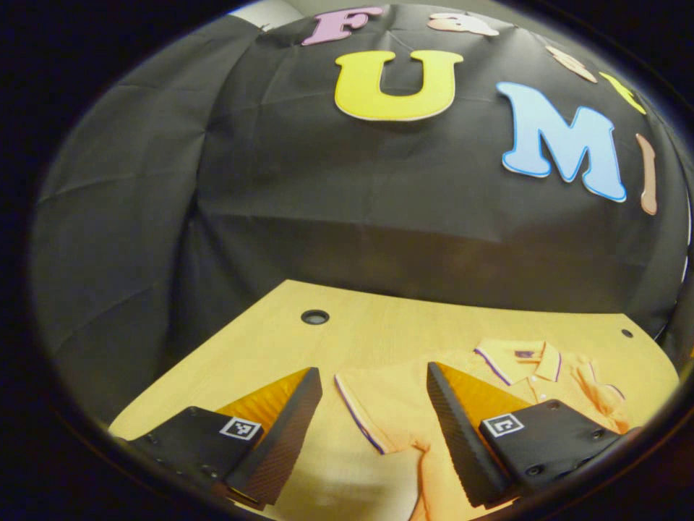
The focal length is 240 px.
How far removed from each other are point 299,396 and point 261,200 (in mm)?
623

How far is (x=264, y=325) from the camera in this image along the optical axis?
42.0cm

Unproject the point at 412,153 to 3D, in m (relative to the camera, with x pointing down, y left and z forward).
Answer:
(-0.283, -0.145, 0.470)

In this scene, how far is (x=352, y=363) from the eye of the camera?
32.5 cm

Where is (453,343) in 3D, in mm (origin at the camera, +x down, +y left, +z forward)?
(173, -192, 366)

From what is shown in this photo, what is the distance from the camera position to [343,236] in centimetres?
56.8

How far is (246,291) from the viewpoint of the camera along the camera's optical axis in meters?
0.72

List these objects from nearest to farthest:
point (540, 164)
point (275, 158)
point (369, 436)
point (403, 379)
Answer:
point (369, 436), point (403, 379), point (540, 164), point (275, 158)

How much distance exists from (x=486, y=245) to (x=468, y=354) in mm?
288

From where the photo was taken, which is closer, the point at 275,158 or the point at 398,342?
the point at 398,342

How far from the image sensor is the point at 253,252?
0.67 m

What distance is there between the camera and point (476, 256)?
47.8cm

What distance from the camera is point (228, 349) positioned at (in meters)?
0.33

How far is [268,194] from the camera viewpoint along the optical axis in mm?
604

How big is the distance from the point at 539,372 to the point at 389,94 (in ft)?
2.52

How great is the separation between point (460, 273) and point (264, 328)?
0.45 m

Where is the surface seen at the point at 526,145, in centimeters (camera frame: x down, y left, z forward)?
(-32.1, -41.3, 35.8)

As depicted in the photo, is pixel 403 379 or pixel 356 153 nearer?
pixel 403 379

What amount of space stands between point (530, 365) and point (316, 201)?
2.017 feet

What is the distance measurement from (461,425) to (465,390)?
34 millimetres

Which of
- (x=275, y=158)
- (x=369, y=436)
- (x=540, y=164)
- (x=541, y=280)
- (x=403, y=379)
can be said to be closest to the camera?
(x=369, y=436)

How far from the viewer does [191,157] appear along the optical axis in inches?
24.99

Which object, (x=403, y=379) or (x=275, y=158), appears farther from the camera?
(x=275, y=158)
